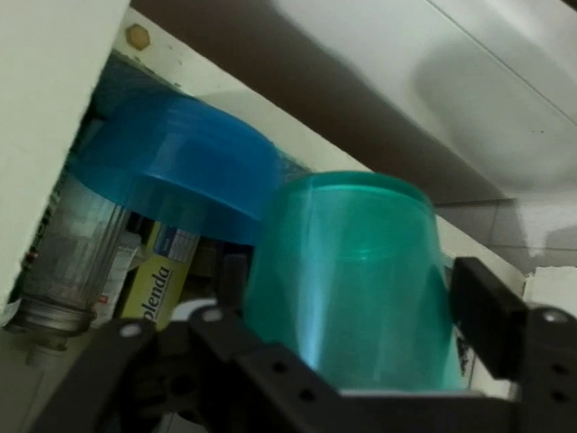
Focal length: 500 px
What's the range from the camera to the green cup at (360, 299), in millimetres?
150 mm
Report the depth value at the spot at (341, 185). Answer in millimetres.
172 mm
Distance of the spot at (322, 242) from the lens, in millimetres?
160 mm
If I'm looking through this camera, how far away is the spot at (26, 224), in millimetres?
173 mm
depth check: the spot at (51, 164) vs the spot at (340, 154), which is farther
the spot at (340, 154)
For the spot at (159, 248) and the spot at (72, 77), which is farther from the camera?
the spot at (159, 248)
How much is the distance from the spot at (72, 77) to the green cup at (360, 299), in millimetres?
133 mm
